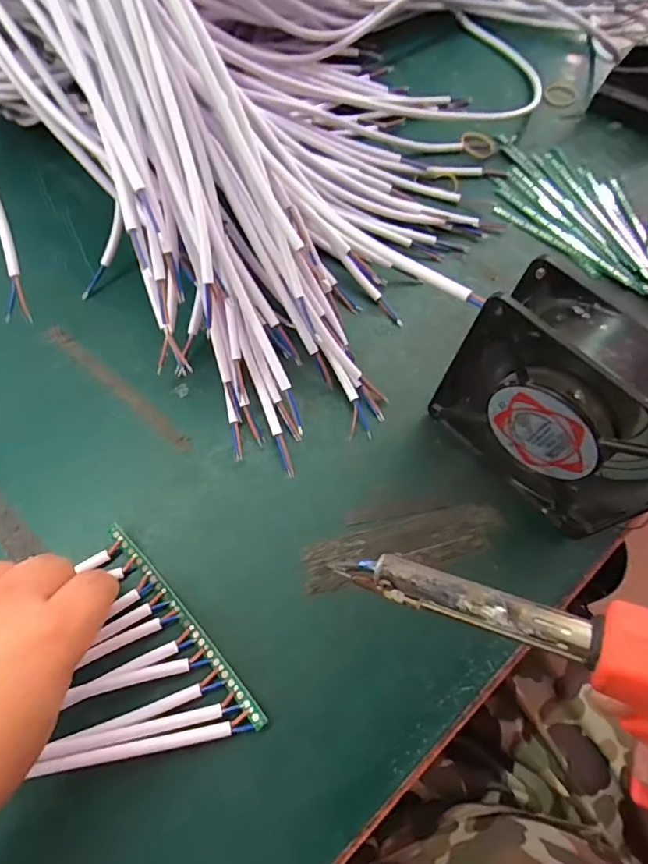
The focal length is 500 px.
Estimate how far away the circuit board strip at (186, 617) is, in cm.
27.2
